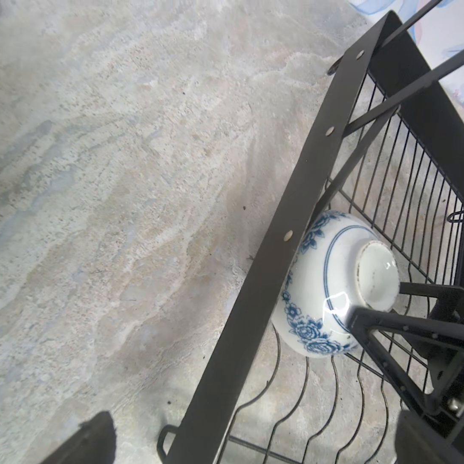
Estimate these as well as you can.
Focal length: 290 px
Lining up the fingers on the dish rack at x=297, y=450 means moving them 3.8 centimeters to the right and 15.6 centimeters down.
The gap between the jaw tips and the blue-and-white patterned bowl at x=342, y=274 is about 11.8 centimeters.
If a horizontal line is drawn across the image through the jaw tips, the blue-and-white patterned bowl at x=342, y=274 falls above it.
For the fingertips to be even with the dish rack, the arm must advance 9.0 centimeters.
